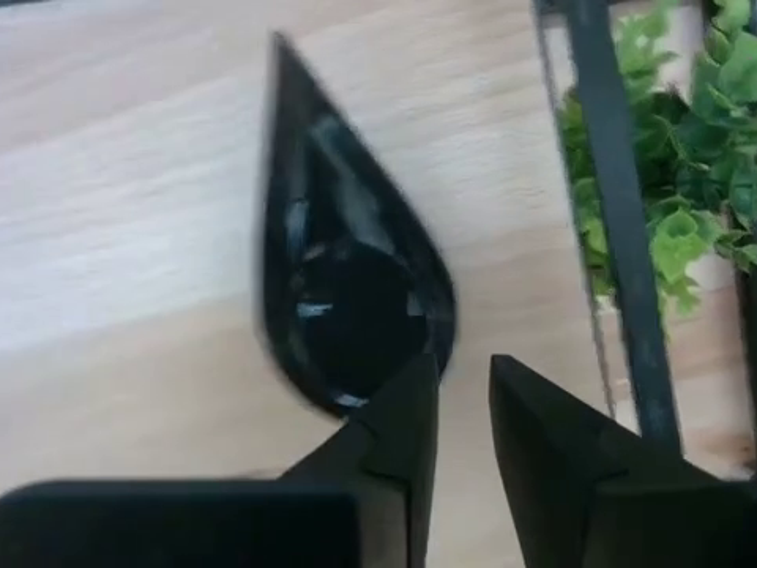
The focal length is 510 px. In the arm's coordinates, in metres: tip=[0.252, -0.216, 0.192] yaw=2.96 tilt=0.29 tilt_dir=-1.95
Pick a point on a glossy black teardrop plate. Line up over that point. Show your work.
Glossy black teardrop plate: pixel (360, 305)
Going straight down, the gripper lands at: (442, 339)
Gap right in the image: about -0.024 m
Gap up in the image: about 0.010 m
Image right, in the arm's axes = (cos(yaw), sin(yaw)) = (cos(2.96), sin(2.96)) = (-0.984, 0.181)
Image up, in the arm's axes = (-sin(yaw), cos(yaw)) = (-0.181, -0.984)
Move = gap right * image right + gap up * image up = -0.024 * (-0.984, 0.181) + 0.010 * (-0.181, -0.984) = (0.022, -0.014) m
New position = tip + move = (0.252, -0.216) + (0.022, -0.014) = (0.274, -0.230) m
Distance to move = sqrt(0.022^2 + (-0.014)^2) = 0.026 m
Lined up already (within 0.02 m)? 0.026 >= 0.02, so no
